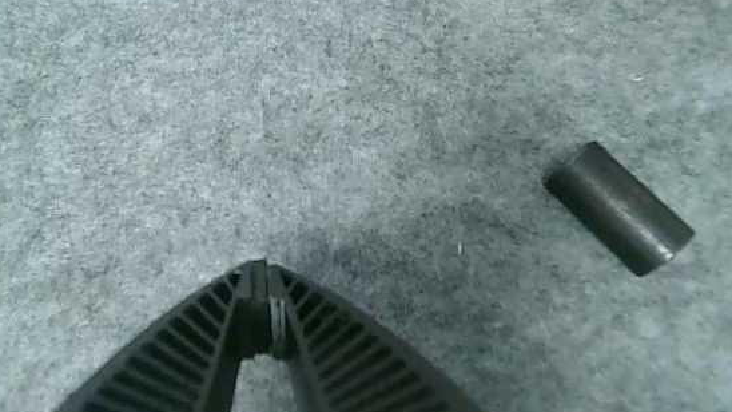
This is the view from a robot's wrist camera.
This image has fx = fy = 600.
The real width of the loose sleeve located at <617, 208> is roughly 0.018 m.
